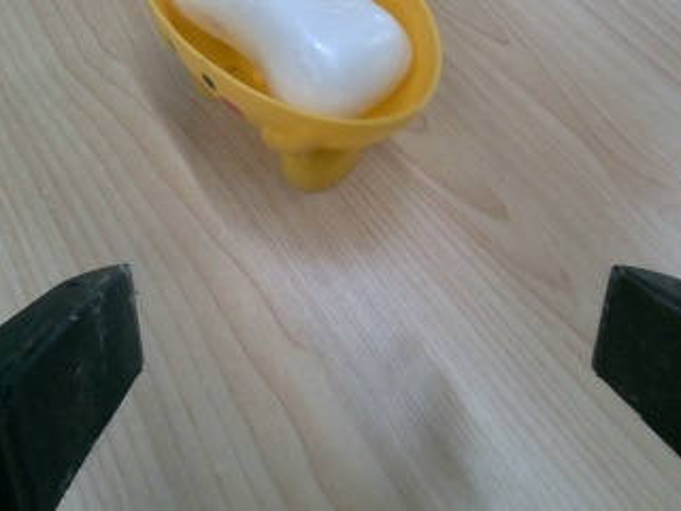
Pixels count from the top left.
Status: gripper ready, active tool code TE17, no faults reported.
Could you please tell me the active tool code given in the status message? TE17
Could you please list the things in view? Yellow dish, white soap-like object, two dark gripper fingers
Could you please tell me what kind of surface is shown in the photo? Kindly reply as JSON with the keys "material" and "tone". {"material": "wood or wood-look", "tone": "light"}
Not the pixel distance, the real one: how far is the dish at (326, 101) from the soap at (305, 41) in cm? About 2.1 cm.
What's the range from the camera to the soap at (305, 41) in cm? About 14.5 cm.
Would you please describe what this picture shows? A yellow footed dish holding a smooth white object, which looks like a bar of soap, stands on a light wood-grain surface, with two dark gripper fingers at the sides of the view.
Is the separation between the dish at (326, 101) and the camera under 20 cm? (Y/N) Y.
